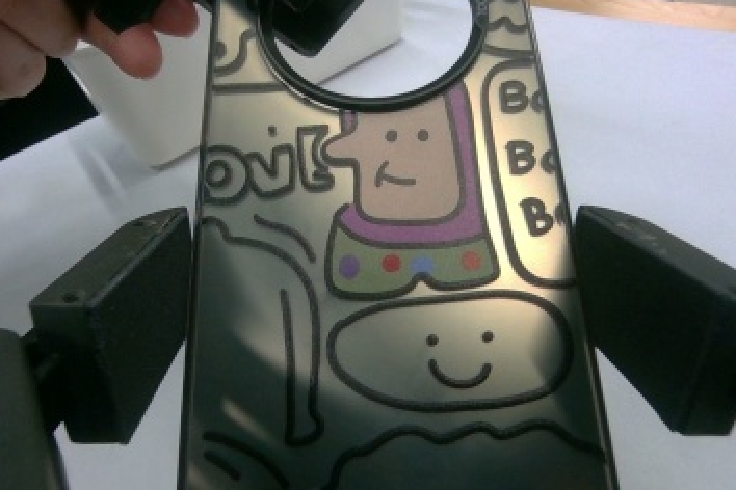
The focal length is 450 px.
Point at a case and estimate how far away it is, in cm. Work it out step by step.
Location: (398, 304)
Edges: (198, 240), (570, 240)
Size in pixels = 570 - 198 = 372 px
Real size: about 7.1 cm
Depth = focal length * real size / size in pixels = 450 * 7.1 / 372 = 8.6 cm
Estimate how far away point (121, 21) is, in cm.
14.5
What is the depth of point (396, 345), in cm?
7.9
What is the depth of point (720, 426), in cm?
6.9
